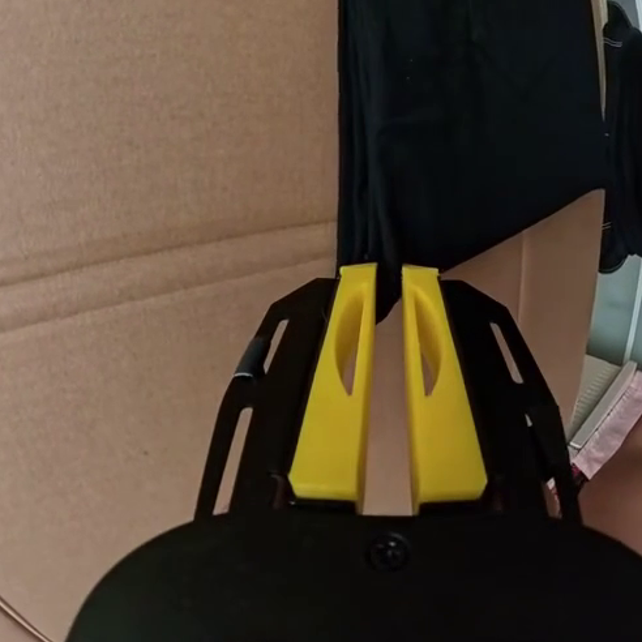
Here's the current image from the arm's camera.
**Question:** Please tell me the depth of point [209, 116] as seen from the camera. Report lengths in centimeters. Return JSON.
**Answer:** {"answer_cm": 19.9}

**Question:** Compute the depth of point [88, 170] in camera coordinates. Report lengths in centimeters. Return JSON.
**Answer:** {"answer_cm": 17.8}

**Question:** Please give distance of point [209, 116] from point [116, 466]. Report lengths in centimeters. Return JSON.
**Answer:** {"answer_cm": 24.4}

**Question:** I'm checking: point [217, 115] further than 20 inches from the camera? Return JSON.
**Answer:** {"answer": false}

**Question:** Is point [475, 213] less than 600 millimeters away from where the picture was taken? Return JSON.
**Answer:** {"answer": true}

